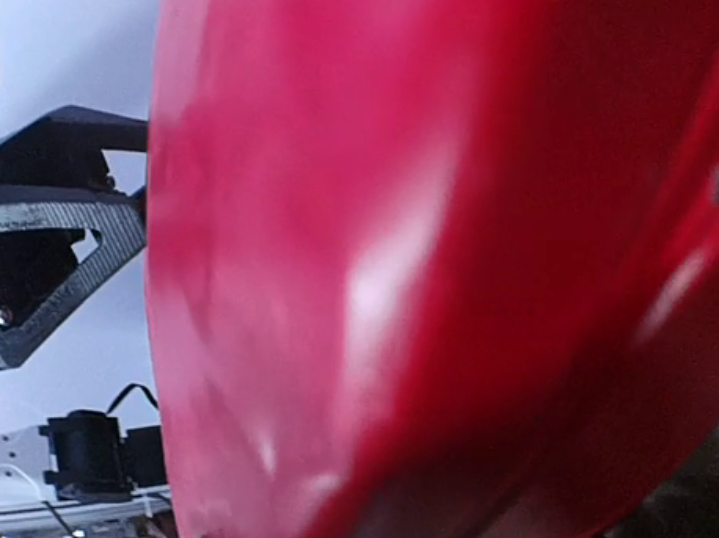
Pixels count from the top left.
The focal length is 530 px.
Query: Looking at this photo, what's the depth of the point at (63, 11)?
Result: 19.1in from the camera.
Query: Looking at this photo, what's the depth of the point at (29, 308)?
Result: 6.3in from the camera.
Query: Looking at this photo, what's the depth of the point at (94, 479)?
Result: 16.7in from the camera.
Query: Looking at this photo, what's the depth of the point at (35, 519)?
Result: 25.2in from the camera.
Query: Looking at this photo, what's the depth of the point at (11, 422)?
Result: 24.7in from the camera.
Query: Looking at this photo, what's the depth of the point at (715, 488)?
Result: 2.8in from the camera.
